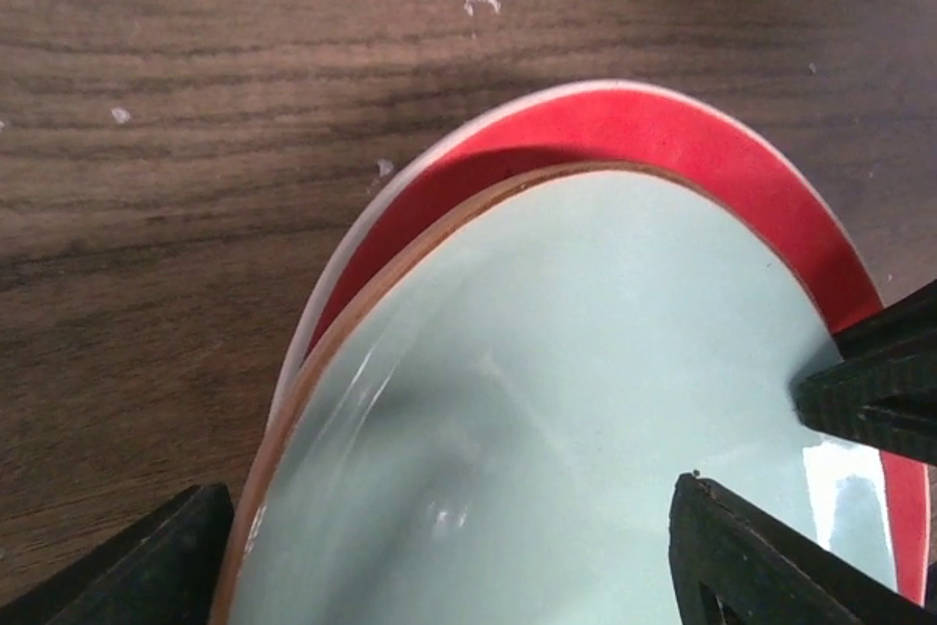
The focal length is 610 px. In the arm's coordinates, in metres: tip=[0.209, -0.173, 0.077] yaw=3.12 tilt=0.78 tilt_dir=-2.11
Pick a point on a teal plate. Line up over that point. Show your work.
Teal plate: at (599, 384)
Where the gripper would land: (411, 506)
Gap right in the picture ~ 0.048 m
Gap up in the picture ~ 0.024 m
Picture right, in the arm's axes = (cos(yaw), sin(yaw)) = (cos(3.12), sin(3.12)) = (-1.000, 0.022)
Picture up, in the arm's axes = (-sin(yaw), cos(yaw)) = (-0.022, -1.000)
Move = gap right * picture right + gap up * picture up = 0.048 * (-1.000, 0.022) + 0.024 * (-0.022, -1.000) = (-0.049, -0.023) m
New position = tip + move = (0.209, -0.173) + (-0.049, -0.023) = (0.160, -0.196) m
Distance to move = sqrt((-0.049)**2 + (-0.023)**2) = 0.054 m
Lined up already (within 0.02 m)? 0.054 >= 0.02, so no
